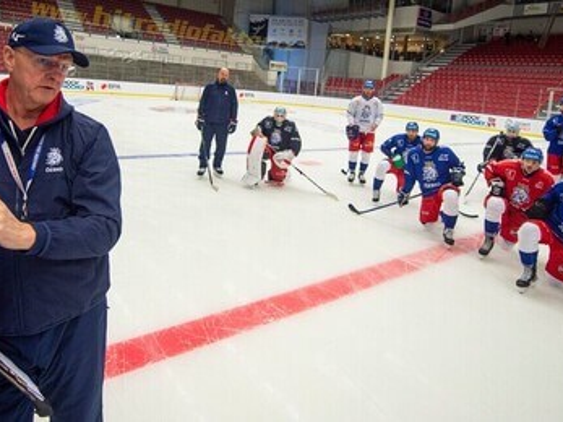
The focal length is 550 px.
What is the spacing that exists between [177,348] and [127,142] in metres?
6.74

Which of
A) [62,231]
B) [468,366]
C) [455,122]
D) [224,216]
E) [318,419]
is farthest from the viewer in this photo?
[455,122]

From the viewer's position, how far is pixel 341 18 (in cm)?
2960

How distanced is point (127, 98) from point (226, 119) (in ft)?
40.9

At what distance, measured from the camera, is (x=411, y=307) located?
3.42m

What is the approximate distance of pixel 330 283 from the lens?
3.74 meters

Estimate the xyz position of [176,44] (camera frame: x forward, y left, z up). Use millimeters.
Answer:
(25536, 4839, 7643)

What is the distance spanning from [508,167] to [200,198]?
3.00m

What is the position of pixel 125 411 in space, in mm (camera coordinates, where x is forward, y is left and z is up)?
(2194, 613, -790)

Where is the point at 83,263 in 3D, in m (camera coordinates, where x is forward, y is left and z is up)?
(1.40, 0.50, -0.13)

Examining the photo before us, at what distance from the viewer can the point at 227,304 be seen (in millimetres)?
3251

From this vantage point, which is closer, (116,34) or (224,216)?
(224,216)

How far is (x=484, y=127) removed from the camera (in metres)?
16.7

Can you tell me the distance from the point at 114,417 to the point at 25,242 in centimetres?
125

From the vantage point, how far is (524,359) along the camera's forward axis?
113 inches

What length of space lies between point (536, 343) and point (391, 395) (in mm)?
1136

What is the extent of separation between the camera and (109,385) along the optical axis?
2.35 metres

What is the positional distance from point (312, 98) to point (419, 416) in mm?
20118

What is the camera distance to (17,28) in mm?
1351

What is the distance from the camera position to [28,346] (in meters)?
1.40

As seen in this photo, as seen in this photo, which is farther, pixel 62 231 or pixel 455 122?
pixel 455 122

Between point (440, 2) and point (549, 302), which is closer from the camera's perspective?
point (549, 302)

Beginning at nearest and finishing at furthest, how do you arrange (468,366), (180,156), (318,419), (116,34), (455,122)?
(318,419)
(468,366)
(180,156)
(455,122)
(116,34)
